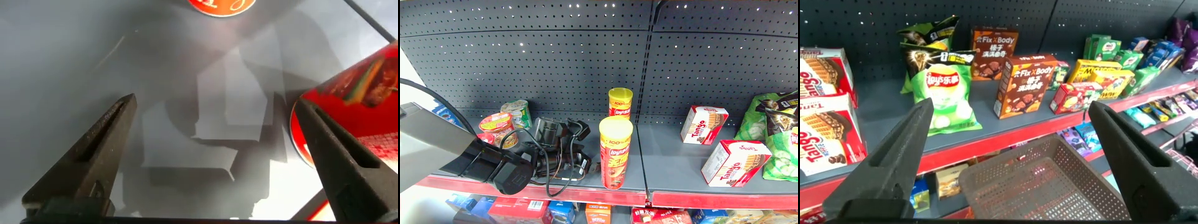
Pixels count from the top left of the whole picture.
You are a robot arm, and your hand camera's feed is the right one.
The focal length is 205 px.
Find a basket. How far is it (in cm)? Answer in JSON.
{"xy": [1042, 180], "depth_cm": 62.5}
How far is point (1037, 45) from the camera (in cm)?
79.8
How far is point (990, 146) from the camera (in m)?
0.530
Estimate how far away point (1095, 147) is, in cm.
117.9
